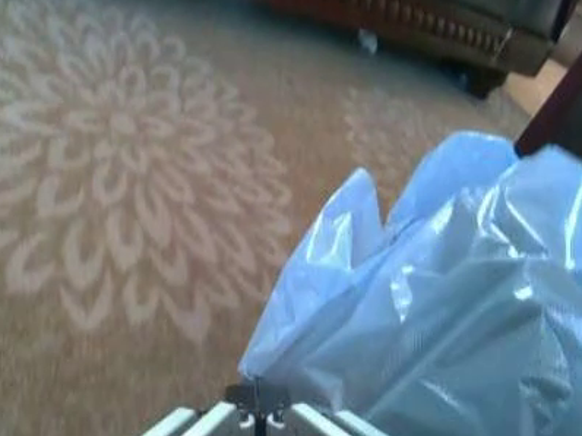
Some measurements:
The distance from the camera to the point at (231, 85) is 0.721 m.
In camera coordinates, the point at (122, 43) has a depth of 0.635 m.
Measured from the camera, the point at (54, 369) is 0.337 m away.
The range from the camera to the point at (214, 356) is 0.423 m.
